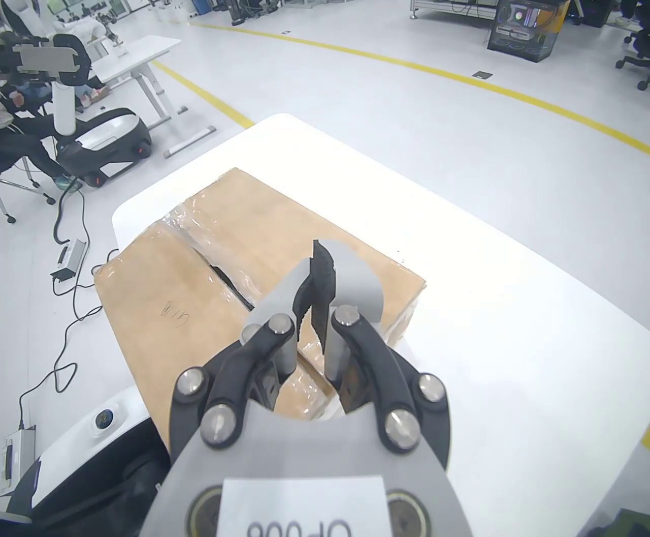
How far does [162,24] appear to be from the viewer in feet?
14.592

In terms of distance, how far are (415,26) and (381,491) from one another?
3877 millimetres

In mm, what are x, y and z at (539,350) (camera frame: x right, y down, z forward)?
(297, 116, 295)

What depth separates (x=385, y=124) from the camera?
163.9 cm

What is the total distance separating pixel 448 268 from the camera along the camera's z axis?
1.249ft

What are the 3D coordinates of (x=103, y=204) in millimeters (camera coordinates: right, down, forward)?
(-1582, -432, 1795)

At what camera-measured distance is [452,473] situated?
0.254 metres

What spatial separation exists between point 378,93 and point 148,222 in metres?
2.000

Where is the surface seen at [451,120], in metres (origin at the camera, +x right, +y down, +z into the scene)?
(0.920, -0.930, 1.533)

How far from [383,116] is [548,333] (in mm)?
1810

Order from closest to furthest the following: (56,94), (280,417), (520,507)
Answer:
(280,417), (520,507), (56,94)

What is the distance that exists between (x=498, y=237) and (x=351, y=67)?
2.557 m

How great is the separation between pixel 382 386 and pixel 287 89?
104.84 inches

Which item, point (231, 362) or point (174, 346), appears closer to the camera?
point (231, 362)

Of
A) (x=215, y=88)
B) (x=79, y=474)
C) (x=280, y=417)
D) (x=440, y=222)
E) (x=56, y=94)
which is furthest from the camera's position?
(x=215, y=88)

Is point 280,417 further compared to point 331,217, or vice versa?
point 331,217

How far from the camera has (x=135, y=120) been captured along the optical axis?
186.9 centimetres

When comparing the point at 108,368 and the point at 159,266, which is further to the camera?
the point at 108,368

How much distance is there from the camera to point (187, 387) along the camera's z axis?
0.071m

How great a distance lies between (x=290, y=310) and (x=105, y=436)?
0.840 metres

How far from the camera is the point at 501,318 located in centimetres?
32.6

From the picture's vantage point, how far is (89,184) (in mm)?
1897

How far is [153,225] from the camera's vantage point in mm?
323
